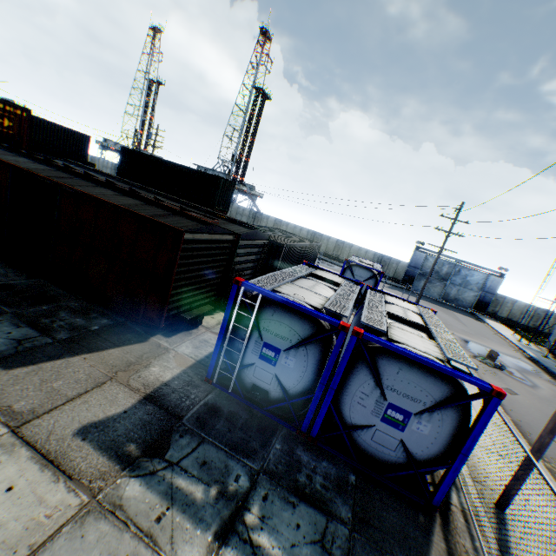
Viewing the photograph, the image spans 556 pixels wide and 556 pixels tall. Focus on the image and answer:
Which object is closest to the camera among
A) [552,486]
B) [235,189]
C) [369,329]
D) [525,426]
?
[552,486]

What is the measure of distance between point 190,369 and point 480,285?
141ft

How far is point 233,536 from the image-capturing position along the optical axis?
4332 mm

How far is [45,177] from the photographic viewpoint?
9.52 meters

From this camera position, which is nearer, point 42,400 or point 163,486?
point 163,486

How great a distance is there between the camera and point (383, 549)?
485 cm

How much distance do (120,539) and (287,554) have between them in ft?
8.12

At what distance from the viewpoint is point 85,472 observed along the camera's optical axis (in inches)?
179

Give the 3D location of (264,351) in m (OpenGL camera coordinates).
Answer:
(-0.33, -1.80, -6.83)

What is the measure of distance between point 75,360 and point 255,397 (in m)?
4.51

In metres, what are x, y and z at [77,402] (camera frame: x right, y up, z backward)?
(-4.11, -2.56, -5.71)

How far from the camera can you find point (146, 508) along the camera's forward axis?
4320 mm

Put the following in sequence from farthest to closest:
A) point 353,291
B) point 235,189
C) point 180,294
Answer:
point 235,189, point 353,291, point 180,294

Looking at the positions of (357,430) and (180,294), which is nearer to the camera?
(357,430)

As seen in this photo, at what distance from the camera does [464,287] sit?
127ft

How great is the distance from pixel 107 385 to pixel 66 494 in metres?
2.46

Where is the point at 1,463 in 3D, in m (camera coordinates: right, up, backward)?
(-4.27, -2.86, -4.29)

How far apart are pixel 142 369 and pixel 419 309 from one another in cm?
974

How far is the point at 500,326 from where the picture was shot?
3384 cm

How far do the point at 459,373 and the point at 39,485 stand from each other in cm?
737

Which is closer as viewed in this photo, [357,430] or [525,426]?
[357,430]

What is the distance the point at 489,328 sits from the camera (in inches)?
1211

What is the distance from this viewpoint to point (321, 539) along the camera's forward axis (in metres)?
4.70
